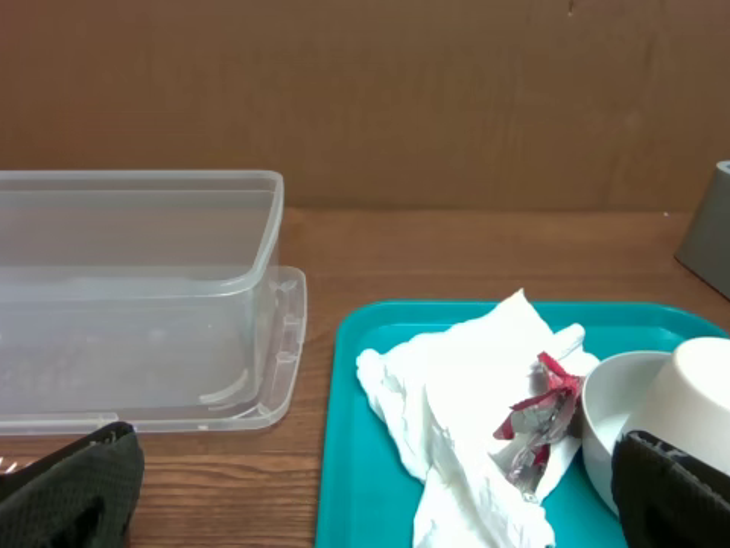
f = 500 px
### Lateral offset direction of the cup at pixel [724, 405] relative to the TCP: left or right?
The answer is right.

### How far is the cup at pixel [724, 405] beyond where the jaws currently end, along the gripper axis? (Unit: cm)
Roughly 10 cm ahead of the tips.

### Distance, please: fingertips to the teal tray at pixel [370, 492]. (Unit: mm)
That's about 192 mm.

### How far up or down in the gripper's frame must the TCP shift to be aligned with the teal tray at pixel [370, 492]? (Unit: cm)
It's 15 cm down in the gripper's frame.

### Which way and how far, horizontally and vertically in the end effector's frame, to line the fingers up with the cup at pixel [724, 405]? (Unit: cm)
Move the gripper 15 cm right and 7 cm down.

